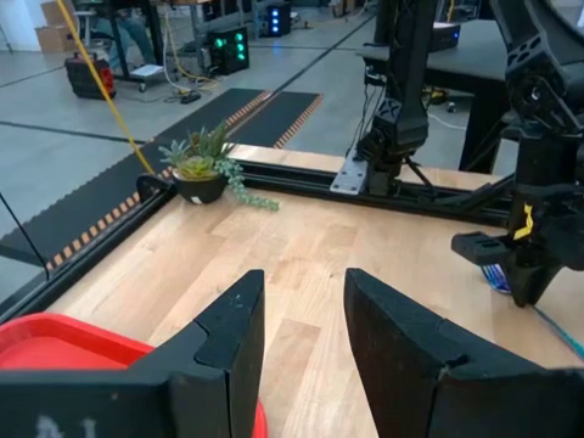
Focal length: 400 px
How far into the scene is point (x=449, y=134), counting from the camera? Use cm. approximately 302.9 cm
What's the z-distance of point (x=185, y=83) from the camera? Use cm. approximately 429.9 cm
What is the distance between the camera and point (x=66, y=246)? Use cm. approximately 195.3 cm
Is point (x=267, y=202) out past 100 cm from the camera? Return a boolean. false
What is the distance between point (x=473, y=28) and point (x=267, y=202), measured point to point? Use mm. approximately 941 mm
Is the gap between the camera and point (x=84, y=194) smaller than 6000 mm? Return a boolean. true
